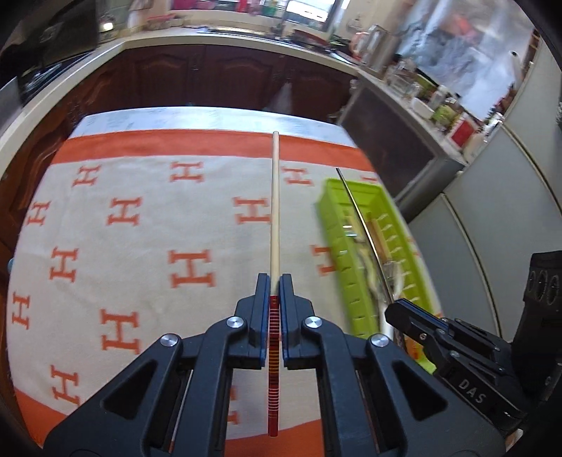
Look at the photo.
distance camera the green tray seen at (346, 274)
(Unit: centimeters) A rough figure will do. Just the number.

24

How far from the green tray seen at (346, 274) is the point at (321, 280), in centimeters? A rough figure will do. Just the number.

3

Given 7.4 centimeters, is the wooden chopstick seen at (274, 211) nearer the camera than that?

no

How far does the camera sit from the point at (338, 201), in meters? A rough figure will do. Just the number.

0.33

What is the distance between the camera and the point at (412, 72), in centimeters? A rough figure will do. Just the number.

71

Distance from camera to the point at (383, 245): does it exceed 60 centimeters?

no

